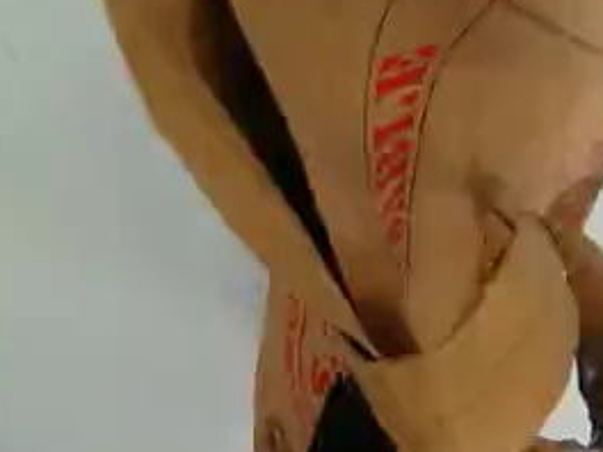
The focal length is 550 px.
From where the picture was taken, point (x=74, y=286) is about 51 centimetres away.
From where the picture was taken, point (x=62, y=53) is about 48 centimetres away.
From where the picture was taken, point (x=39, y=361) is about 53 centimetres away.
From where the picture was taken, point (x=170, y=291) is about 51 centimetres away.
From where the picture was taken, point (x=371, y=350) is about 10 centimetres away.
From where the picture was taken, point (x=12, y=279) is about 52 centimetres away.
